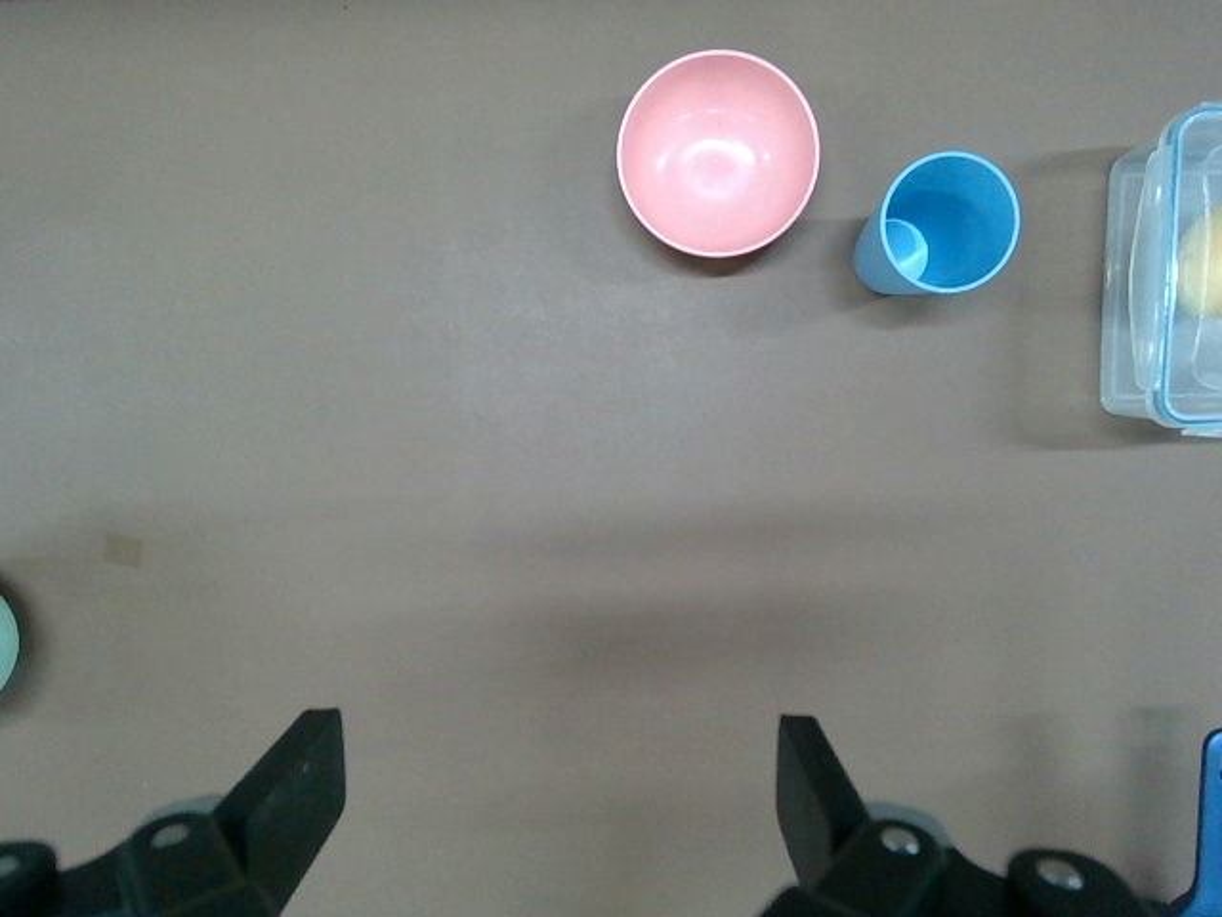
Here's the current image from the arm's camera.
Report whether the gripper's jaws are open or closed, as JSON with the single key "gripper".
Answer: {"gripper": "open"}
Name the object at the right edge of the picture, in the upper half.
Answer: Clear plastic container with blue trim
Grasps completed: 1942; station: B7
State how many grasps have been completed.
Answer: 1942 grasps have been completed.
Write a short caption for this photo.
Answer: Tableware on a plain grey-brown surface
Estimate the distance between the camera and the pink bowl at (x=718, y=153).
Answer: The pink bowl at (x=718, y=153) sits about 534 mm away.
